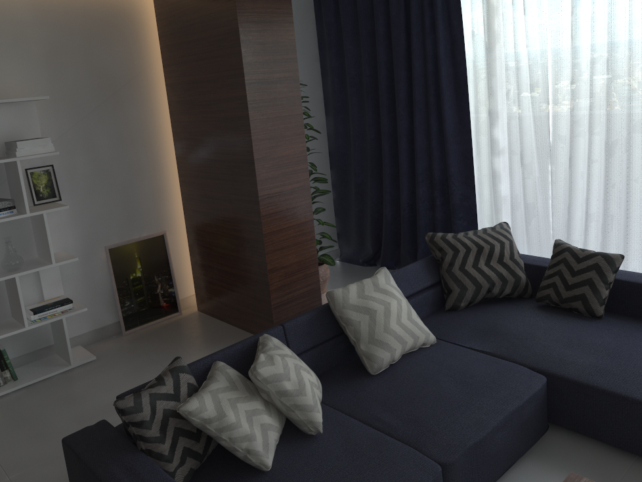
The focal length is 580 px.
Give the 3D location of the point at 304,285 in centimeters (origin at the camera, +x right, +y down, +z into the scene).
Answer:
(-11, 31, 419)

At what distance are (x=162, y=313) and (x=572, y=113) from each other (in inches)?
133

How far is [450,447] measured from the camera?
2.33 m

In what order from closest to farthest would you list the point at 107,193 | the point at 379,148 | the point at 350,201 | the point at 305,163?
the point at 305,163
the point at 107,193
the point at 379,148
the point at 350,201

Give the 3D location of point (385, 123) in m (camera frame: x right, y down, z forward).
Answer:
(0.56, -1.01, 4.93)

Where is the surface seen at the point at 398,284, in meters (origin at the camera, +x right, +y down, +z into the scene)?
(0.45, 0.25, 3.42)

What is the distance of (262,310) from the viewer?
4.11m

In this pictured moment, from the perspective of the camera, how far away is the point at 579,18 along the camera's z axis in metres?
3.60

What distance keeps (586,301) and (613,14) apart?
1.77 m

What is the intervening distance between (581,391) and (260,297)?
2.14 metres

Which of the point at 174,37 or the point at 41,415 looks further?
the point at 174,37

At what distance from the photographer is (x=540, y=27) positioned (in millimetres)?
3825

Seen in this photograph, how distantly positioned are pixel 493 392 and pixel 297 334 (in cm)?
95

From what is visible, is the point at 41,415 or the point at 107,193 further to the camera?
the point at 107,193

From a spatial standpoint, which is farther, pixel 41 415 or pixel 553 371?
pixel 41 415

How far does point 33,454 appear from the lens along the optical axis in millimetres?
3102

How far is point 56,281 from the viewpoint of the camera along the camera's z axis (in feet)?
13.5

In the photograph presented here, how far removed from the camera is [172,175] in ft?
15.2

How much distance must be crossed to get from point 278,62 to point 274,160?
65 cm

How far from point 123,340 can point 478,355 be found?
268 centimetres

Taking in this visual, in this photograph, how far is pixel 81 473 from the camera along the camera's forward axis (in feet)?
7.17

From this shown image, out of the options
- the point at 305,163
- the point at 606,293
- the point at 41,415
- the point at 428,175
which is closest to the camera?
the point at 606,293

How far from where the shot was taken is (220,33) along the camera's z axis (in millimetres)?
3675
